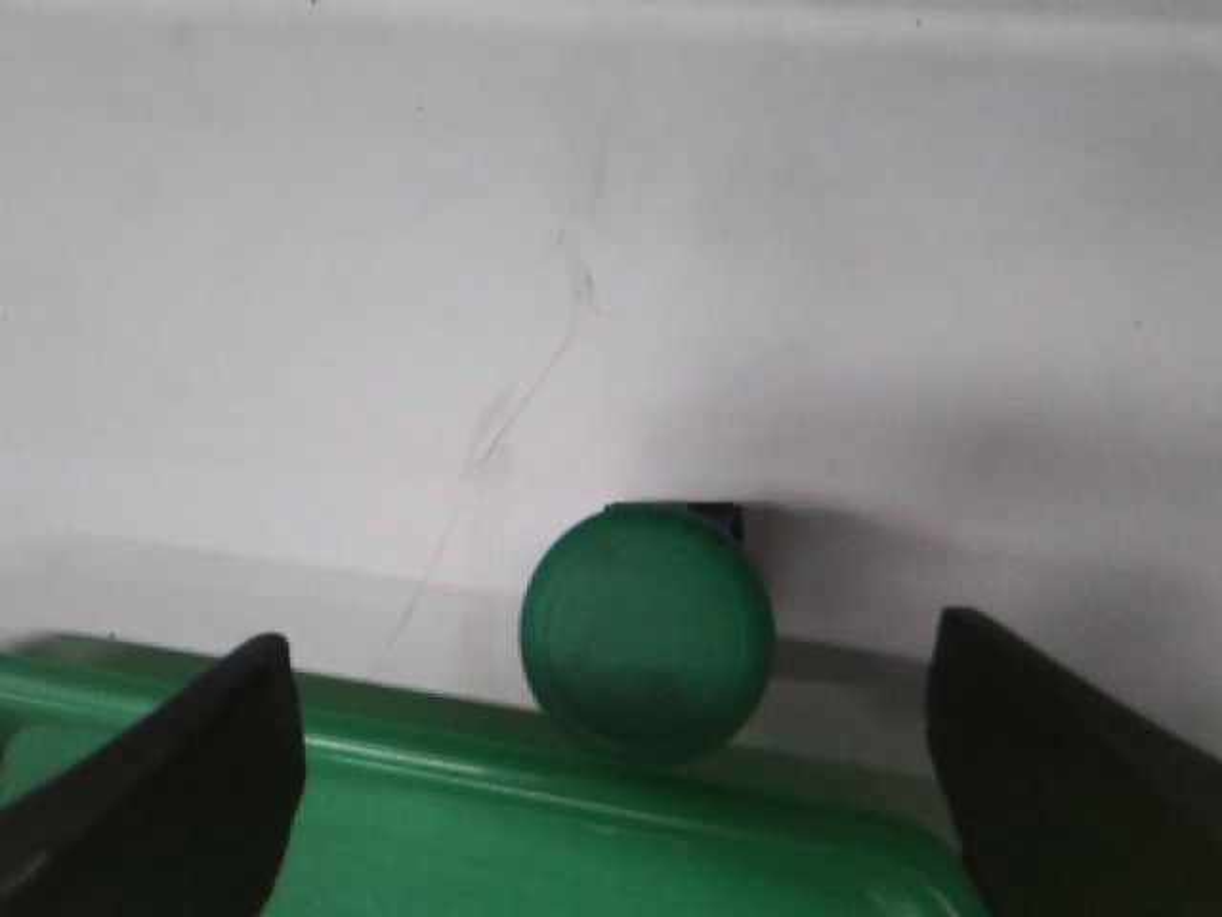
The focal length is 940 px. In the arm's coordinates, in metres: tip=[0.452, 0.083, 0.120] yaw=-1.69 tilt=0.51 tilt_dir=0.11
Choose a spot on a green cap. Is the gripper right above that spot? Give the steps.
Green cap: pixel (650, 631)
Spot straight below the gripper: (649, 670)
Error right in the image ≈ 0.000 m
Error up in the image ≈ 0.006 m
Image right, in the arm's axes = (cos(yaw), sin(yaw)) = (cos(-1.69), sin(-1.69)) = (-0.119, -0.993)
Image up, in the arm's axes = (-sin(yaw), cos(yaw)) = (0.993, -0.119)
Move = error right × image right + error up × image up = 0.000 × (-0.119, -0.993) + 0.006 × (0.993, -0.119) = (0.006, -0.001) m
New position = tip + move = (0.452, 0.083) + (0.006, -0.001) = (0.458, 0.082) m
Length of the move = √(0.006² + (-0.001)²) = 0.006 m
Lined up (within 0.02 m)? 0.006 < 0.02, so yes
